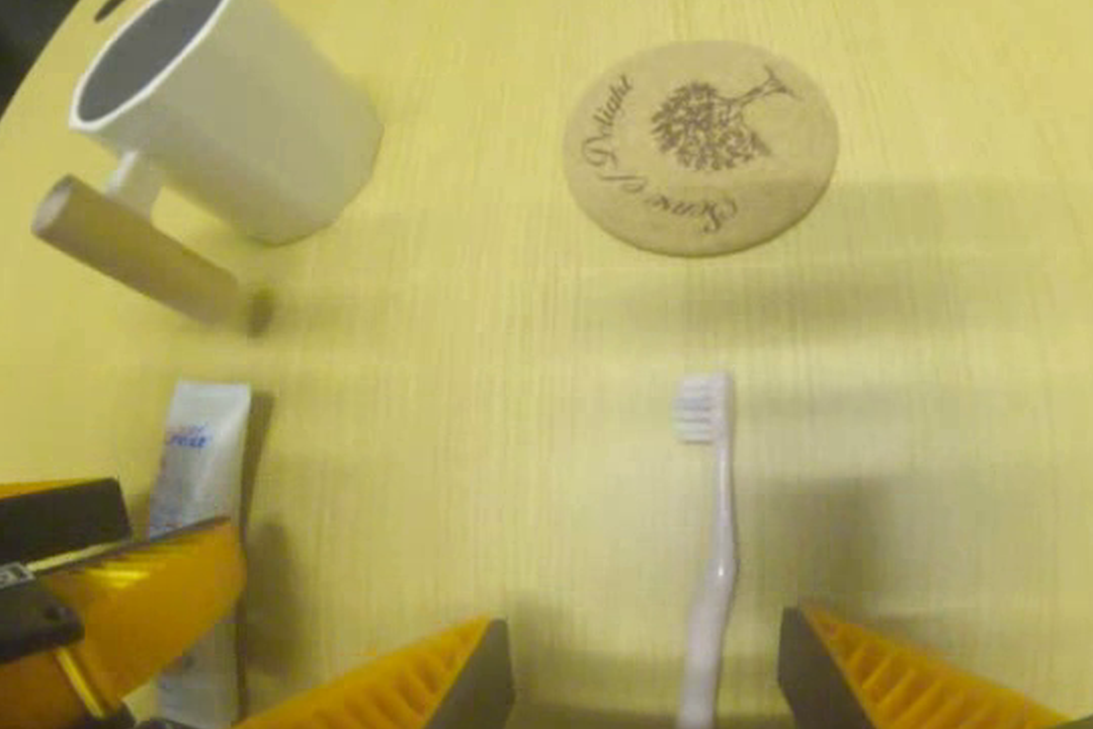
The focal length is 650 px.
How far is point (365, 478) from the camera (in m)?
0.179
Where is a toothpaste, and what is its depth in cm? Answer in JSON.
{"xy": [207, 410], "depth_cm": 17.5}
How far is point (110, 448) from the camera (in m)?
0.202
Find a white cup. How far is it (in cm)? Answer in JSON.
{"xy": [217, 100], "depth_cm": 13.8}
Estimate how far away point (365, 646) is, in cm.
16.1
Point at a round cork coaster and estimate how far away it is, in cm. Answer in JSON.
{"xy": [703, 140], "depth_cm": 19.4}
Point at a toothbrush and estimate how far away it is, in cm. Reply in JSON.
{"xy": [703, 410], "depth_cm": 17.0}
